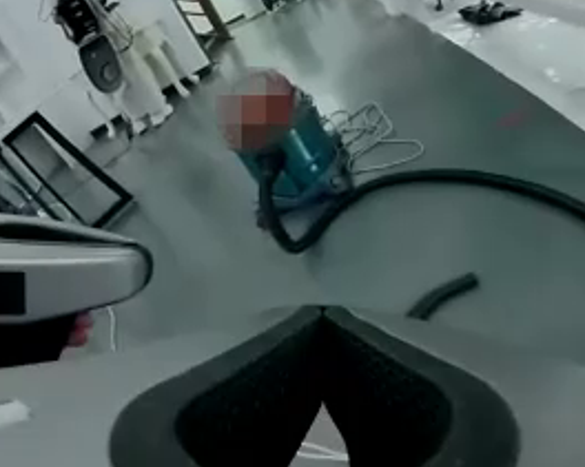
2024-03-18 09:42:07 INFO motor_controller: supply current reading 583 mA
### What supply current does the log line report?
The log line reports a supply current of 583 mA.

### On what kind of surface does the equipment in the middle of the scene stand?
It stands on a smooth grey floor.

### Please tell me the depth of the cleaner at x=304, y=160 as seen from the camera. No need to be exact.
1.0 m

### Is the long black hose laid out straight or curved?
The long black hose is curved.

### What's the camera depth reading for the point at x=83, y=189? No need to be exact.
2.5 m

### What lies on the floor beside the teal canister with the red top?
A bundle of pale, looped cable lies beside it.

